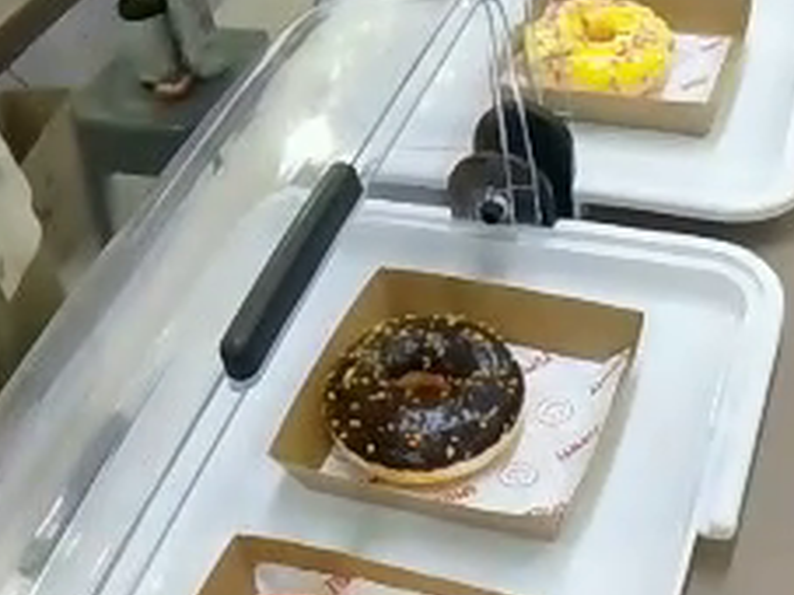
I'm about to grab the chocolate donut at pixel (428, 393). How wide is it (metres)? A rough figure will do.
0.09 m
